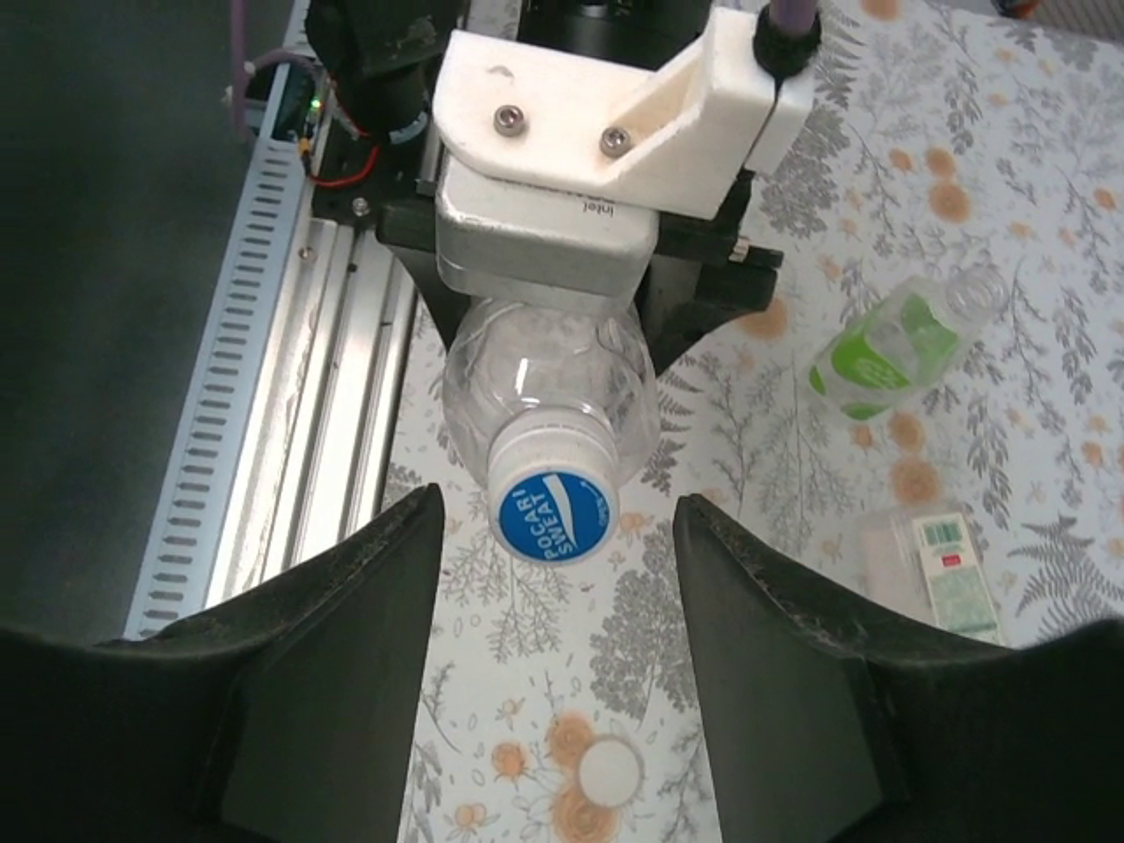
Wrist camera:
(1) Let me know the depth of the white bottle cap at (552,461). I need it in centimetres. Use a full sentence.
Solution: The white bottle cap at (552,461) sits 14.5 cm from the camera.
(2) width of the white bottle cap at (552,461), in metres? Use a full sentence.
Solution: The white bottle cap at (552,461) is approximately 0.028 m in width.
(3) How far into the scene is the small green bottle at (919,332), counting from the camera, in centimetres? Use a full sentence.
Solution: Along the camera's viewing axis, the small green bottle at (919,332) is 40.1 cm out.
